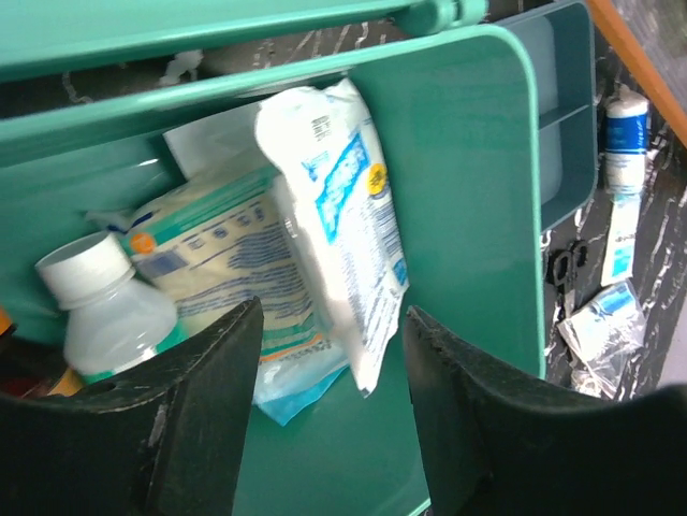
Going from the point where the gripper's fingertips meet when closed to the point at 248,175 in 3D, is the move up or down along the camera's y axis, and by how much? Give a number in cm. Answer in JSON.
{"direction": "up", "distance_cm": 5.2}

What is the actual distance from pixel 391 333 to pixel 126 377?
12.8cm

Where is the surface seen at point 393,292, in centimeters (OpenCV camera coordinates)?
(2.7, 1.5, 20.1)

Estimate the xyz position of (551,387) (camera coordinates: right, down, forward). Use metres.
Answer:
(0.040, 0.024, 0.078)

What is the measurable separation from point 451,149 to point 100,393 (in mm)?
147

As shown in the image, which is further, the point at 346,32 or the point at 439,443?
the point at 346,32

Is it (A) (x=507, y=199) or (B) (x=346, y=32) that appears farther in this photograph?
(B) (x=346, y=32)

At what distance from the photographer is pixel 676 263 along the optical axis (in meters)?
0.554

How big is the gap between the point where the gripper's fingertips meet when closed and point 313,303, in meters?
0.024

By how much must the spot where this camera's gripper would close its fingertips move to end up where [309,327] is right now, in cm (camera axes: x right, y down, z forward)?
(-0.9, 1.0, 3.3)

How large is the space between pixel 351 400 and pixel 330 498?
0.054 meters

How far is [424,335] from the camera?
0.115 metres

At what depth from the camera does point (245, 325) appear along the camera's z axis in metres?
0.126

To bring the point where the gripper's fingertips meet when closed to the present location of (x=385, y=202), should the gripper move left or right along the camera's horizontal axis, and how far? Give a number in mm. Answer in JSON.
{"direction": "right", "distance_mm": 25}

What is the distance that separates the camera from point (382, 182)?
0.632 feet

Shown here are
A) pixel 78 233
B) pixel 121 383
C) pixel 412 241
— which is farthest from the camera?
pixel 412 241

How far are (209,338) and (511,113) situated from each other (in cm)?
12.1

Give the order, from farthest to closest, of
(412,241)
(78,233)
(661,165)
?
(661,165) > (412,241) > (78,233)

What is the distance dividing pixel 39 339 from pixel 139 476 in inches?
5.80

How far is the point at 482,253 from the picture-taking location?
178 millimetres

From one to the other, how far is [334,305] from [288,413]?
0.251ft

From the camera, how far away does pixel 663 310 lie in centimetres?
56.4

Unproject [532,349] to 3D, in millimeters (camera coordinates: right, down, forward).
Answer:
(83, 37, 176)

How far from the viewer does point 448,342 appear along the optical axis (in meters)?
0.106

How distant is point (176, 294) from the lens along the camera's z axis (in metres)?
0.183

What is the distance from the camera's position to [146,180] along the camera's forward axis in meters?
0.192

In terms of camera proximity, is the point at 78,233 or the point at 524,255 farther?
the point at 78,233
